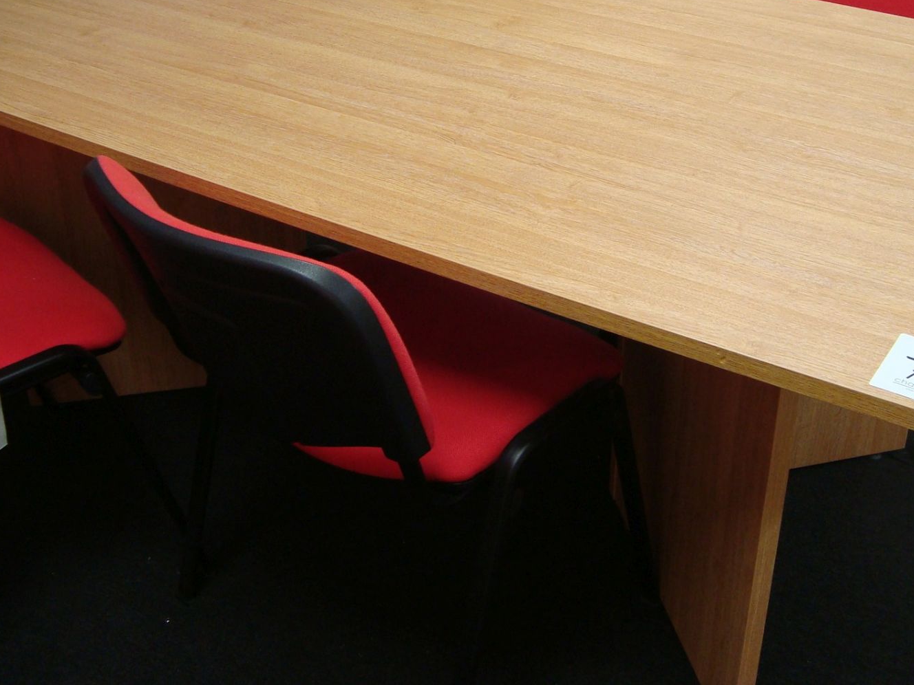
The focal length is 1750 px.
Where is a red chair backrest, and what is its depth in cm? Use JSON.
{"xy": [270, 326], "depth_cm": 193.7}
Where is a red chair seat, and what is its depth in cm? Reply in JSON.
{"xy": [473, 366], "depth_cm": 222.2}
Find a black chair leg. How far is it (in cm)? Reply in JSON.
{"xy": [201, 491], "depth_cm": 238.0}
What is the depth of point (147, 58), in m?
2.428
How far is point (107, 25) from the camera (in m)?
2.540
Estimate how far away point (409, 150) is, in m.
2.168
